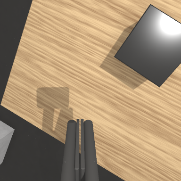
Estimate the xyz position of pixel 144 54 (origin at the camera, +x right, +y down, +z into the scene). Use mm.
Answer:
(55, -38, 147)

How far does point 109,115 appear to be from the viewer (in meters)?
0.23

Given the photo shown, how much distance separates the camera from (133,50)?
0.15 meters

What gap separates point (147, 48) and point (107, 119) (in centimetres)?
13.2

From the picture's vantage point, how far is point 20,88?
0.25 m

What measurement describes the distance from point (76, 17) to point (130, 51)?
110mm

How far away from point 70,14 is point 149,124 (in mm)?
208

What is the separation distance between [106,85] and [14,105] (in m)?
0.18

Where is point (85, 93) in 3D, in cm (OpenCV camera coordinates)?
(-0.8, 0.6, 23.2)

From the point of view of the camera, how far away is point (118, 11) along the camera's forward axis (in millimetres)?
195

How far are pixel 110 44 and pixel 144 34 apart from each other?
0.07 metres

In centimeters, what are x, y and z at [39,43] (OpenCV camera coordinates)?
(-8.5, -7.8, 22.7)

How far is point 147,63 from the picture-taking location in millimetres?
149

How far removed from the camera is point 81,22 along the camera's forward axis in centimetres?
20.7

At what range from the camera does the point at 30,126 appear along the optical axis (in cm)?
110.0

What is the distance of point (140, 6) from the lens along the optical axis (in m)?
0.19

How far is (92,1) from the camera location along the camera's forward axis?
0.20 meters
